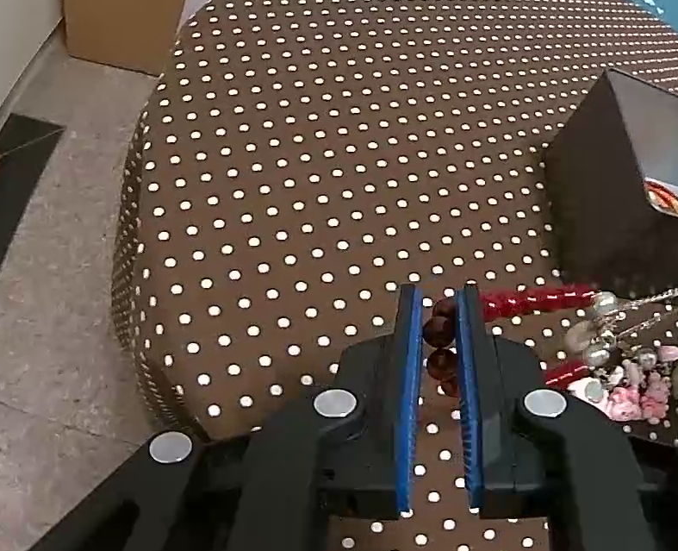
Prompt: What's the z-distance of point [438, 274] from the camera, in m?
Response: It's roughly 0.230 meters from the lens.

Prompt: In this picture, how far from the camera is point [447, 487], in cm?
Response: That's 18.5 centimeters.

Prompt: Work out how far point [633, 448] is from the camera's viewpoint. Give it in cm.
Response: It's roughly 7.0 centimeters from the lens.

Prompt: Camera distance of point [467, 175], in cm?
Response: Looks like 26.2 centimeters.

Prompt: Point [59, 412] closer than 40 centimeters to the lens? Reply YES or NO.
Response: NO

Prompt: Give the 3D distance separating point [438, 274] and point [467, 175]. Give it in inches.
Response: Close to 2.5 inches.

